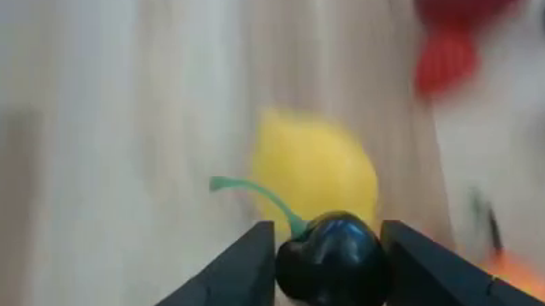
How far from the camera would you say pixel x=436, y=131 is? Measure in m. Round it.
0.18m
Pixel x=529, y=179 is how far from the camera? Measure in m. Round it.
0.17m
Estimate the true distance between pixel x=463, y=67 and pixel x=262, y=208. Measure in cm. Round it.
10cm
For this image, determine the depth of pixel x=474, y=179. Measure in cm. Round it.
17cm
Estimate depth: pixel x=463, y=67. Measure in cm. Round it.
17cm
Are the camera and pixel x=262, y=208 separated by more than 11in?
no
